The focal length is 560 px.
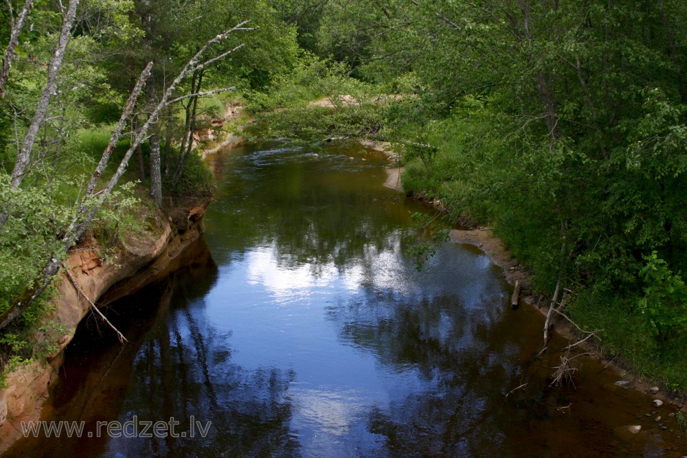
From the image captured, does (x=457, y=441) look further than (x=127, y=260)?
No

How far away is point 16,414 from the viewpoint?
869 centimetres

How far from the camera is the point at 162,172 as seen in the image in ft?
61.0

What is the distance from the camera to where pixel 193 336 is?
12344mm

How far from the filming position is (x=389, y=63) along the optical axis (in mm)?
15430

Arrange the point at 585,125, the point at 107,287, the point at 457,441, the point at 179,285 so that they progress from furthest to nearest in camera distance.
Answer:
the point at 179,285, the point at 107,287, the point at 585,125, the point at 457,441

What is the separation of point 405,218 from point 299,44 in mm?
27516

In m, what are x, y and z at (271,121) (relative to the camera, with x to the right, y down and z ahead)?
(-2.64, -3.93, 20.52)

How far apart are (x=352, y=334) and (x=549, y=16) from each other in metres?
7.31

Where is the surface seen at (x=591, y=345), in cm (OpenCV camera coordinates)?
(483, 228, 1098)

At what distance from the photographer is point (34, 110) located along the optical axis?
10727mm

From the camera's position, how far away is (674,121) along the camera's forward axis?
29.8 ft

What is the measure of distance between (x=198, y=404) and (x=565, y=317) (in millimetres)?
7089

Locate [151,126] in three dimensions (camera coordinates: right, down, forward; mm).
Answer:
(-5419, -2889, 15898)

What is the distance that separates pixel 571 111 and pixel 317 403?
688 cm

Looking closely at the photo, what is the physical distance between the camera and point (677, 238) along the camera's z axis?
9.86m

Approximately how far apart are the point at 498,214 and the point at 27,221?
12171 mm

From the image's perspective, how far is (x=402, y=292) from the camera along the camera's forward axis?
14453 millimetres

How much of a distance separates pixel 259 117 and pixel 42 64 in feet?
29.0

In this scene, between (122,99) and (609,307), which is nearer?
(609,307)

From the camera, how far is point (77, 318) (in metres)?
10.8

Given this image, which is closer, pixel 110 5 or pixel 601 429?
pixel 601 429

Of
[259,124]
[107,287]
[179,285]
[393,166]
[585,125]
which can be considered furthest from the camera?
[393,166]
